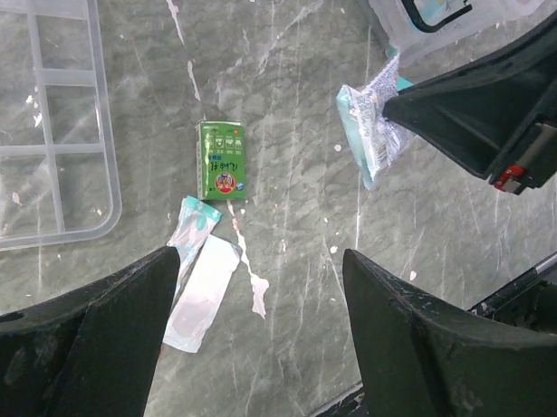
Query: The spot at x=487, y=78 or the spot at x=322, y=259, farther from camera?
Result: the spot at x=322, y=259
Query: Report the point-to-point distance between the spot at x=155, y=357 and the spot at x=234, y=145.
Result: 17.4 centimetres
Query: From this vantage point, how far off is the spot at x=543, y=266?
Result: 48.4 centimetres
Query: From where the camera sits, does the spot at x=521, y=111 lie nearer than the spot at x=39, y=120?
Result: yep
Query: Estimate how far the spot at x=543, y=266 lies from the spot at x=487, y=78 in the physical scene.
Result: 41.4 centimetres
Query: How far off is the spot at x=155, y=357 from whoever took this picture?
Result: 12.2 centimetres
